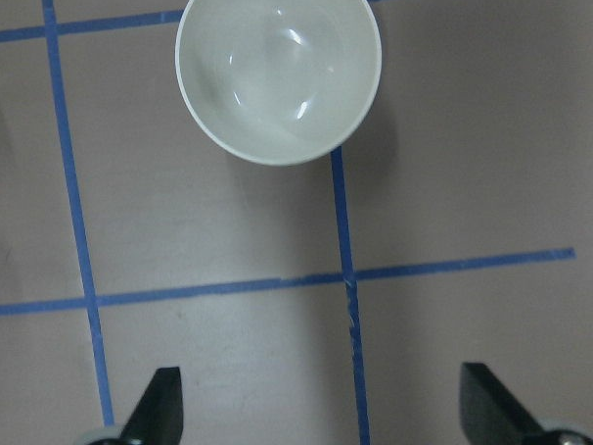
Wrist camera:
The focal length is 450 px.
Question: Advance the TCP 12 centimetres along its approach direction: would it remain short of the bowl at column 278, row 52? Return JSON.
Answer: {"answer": true}

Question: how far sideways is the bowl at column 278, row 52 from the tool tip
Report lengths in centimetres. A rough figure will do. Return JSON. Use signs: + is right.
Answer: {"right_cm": -2}

